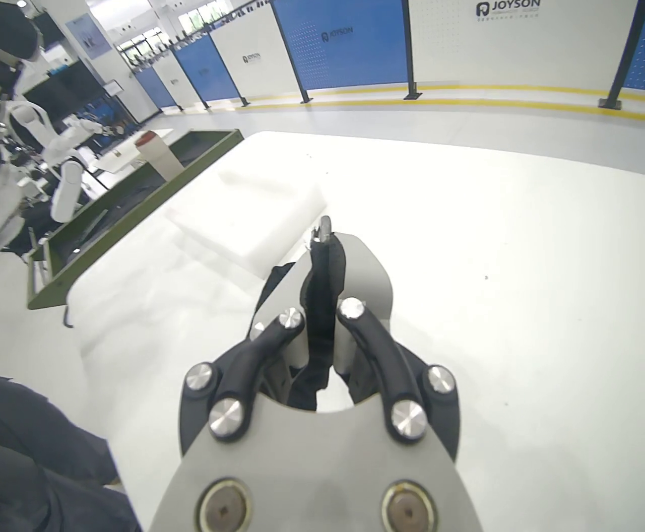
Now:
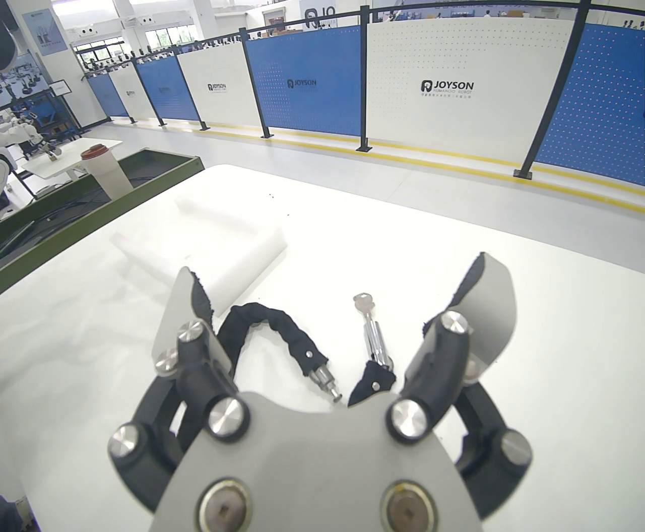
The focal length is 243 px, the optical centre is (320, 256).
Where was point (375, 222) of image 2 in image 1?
[425, 167]
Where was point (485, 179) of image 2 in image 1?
[564, 113]
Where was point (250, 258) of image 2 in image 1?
[289, 218]
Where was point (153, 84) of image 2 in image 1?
[193, 68]
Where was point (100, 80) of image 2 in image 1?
[146, 74]
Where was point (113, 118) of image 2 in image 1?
[163, 109]
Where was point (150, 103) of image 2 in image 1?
[193, 88]
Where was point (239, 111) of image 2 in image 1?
[275, 79]
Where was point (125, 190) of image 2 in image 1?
[177, 171]
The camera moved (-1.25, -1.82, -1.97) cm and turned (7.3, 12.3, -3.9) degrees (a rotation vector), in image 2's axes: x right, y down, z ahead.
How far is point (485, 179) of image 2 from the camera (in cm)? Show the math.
Same point in image 1: (564, 113)
Lens distortion: too large to triangulate
Depth by eye ~ 198.6 cm
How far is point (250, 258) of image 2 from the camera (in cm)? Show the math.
Same point in image 1: (289, 218)
Lens distortion: small
Corrected for the turn = (289, 218) rotated by (-7.3, -12.3, 3.9) degrees = (236, 244)
Disparity in x = 236 - 250 = -14 px
Pixels from centre = 236 - 320 = -84 px
Depth = (focal length * move right - pixels from centre * move ahead) / disparity = (243 * (-1.25) - (-84) * (-1.97)) / (-14) = (-303.75 - 165.48) / (-14) = -469.23 / (-14) = 33.5 cm
